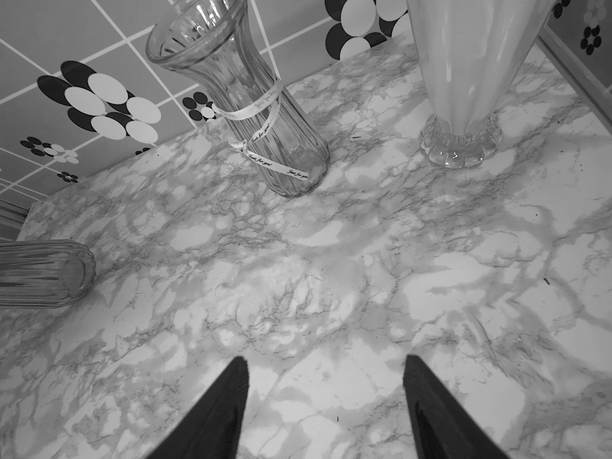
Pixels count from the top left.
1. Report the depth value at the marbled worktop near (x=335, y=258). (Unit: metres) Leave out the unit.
0.313
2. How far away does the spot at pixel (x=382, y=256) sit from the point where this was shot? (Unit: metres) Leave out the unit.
0.292
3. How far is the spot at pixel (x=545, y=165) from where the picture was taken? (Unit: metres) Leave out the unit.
0.263
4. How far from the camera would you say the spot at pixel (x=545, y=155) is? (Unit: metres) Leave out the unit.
0.267
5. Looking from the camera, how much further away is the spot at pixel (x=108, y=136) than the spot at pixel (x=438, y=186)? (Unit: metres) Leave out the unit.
0.253
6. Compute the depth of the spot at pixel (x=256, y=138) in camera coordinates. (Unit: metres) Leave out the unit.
0.278
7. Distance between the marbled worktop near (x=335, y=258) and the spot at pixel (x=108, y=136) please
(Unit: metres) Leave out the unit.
0.551
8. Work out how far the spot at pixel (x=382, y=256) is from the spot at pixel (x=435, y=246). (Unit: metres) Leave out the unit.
0.057
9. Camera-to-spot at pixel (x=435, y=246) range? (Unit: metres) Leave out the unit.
0.275
